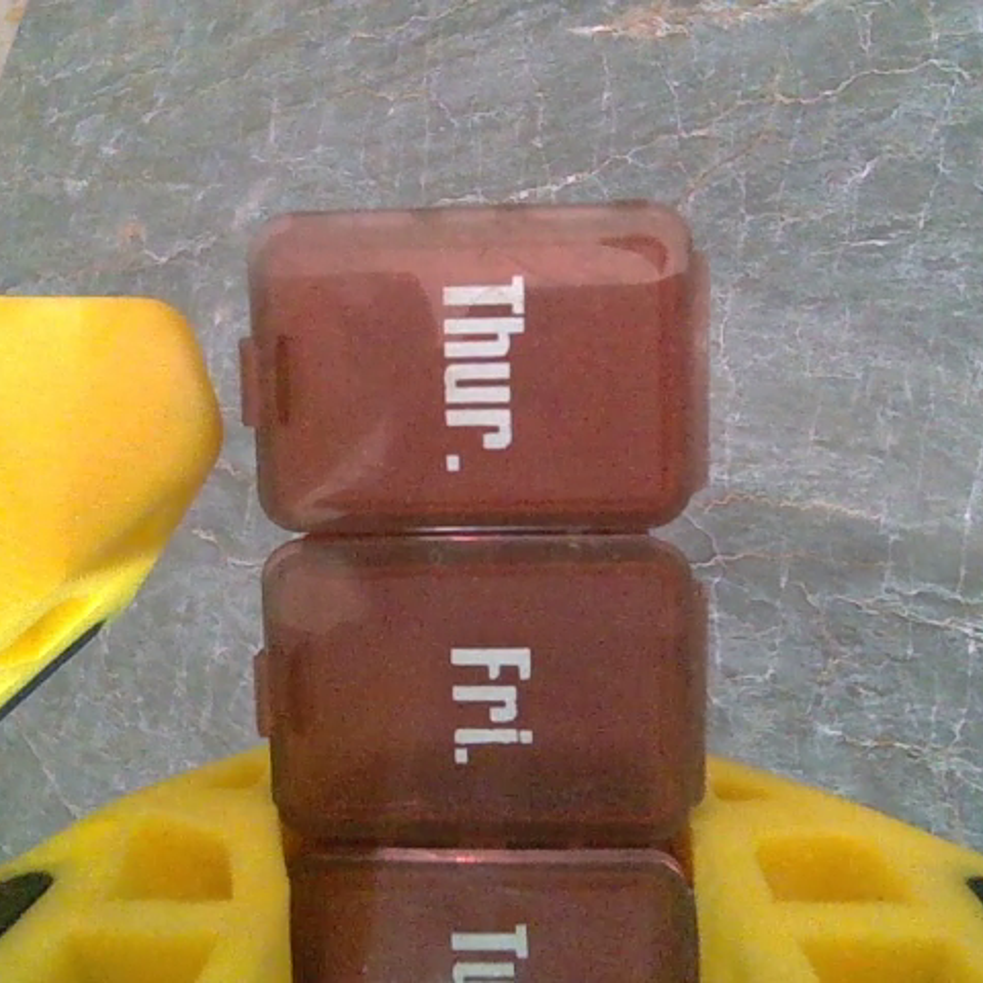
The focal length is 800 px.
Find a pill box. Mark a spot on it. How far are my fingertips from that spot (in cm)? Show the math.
Where the fingertips would meet: pixel (509, 785), depth: about 9.3 cm
Pill box: pixel (459, 367), depth: about 6.8 cm
Ahead = object depth - fingertip depth = 6.8 - 9.3 = -2.5 cm
Right of the fingertips: about -0.4 cm
Down from the fingertips: about -4.5 cm
Distance = sqrt(ahead^2 + right^2 + down^2) = sqrt((-2.5)^2 + (-0.4)^2 + (-4.5)^2) = 5.2 cm
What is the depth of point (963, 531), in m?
0.179
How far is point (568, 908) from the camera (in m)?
0.071
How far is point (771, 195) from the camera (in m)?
0.212
